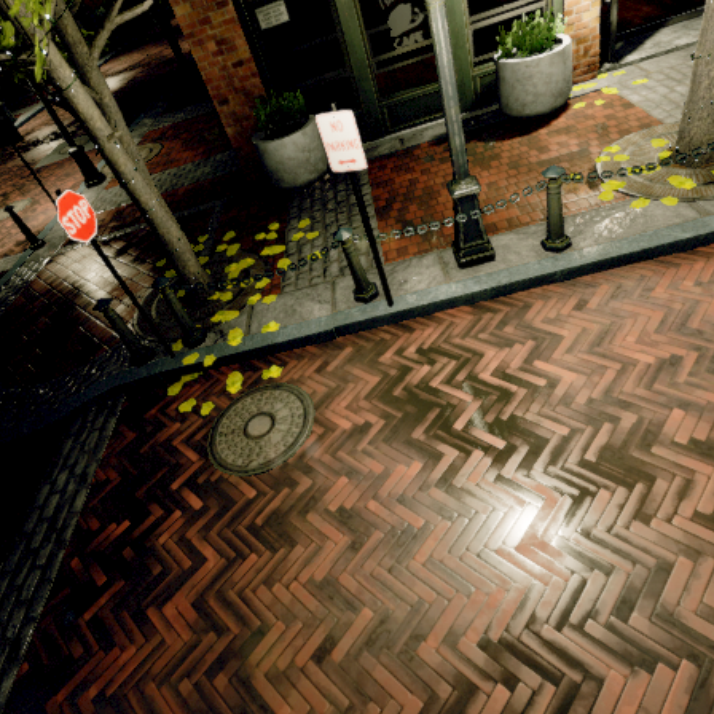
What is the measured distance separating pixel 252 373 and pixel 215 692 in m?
2.80

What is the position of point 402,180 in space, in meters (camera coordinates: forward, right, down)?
(7.21, 0.64, -2.54)

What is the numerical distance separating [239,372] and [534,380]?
291cm

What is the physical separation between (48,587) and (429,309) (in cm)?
408

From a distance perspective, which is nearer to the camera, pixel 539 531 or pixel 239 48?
pixel 539 531

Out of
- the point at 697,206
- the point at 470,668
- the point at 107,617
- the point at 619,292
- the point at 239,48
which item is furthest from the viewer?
the point at 239,48

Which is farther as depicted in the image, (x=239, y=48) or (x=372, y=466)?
(x=239, y=48)

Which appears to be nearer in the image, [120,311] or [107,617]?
[107,617]

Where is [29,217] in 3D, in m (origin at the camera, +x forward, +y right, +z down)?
(11.34, -7.55, -3.23)

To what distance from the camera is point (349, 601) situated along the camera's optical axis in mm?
3408

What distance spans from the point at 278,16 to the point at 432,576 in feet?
25.1

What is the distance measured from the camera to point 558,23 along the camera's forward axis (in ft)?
22.3

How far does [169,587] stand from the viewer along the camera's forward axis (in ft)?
12.5

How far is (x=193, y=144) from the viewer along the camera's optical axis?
452 inches

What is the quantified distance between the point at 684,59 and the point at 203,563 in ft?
30.1

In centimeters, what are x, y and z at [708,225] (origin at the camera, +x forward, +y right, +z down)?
(478, 325, -123)

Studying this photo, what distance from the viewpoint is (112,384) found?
18.2 ft

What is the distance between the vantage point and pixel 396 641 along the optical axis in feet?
10.4

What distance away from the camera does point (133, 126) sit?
47.1ft

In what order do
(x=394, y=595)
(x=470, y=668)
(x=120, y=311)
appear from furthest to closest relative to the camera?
1. (x=120, y=311)
2. (x=394, y=595)
3. (x=470, y=668)

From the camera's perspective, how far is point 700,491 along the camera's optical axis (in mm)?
3315

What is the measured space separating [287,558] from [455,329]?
2551 millimetres

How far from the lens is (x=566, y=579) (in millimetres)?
3164
